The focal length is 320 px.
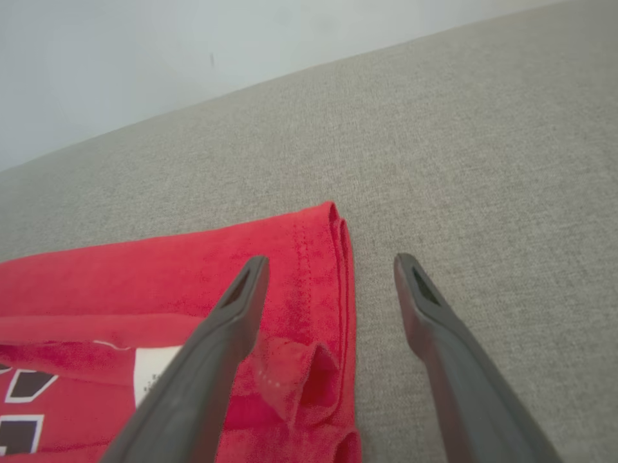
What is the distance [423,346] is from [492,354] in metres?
0.047

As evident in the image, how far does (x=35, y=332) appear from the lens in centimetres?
15.3

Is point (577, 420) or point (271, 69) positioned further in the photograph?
point (271, 69)

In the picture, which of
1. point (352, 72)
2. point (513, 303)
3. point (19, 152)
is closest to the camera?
point (513, 303)

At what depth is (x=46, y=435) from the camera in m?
0.141

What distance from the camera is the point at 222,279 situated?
15.0cm

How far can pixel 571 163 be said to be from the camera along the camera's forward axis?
14.1 centimetres

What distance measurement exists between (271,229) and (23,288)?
14.9 centimetres

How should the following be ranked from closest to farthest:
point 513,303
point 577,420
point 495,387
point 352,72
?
point 495,387
point 577,420
point 513,303
point 352,72

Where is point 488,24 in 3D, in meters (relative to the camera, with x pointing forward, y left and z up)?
(0.274, -0.168, 0.195)

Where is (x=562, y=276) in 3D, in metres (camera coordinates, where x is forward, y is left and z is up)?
(0.113, -0.099, -0.018)

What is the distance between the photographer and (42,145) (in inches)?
22.73

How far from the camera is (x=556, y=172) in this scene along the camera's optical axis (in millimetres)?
141

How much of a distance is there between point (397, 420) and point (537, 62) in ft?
0.824

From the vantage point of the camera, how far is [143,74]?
19.10 inches

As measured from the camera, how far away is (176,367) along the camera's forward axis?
6.8cm

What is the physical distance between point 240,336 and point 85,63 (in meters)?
0.568

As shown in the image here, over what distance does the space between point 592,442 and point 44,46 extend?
2.219 ft

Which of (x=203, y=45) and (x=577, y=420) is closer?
(x=577, y=420)

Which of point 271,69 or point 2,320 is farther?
point 271,69

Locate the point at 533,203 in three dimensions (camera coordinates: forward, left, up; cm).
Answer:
(13.4, -10.3, 1.3)

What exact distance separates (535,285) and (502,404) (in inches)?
3.06

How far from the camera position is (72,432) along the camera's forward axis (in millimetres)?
137
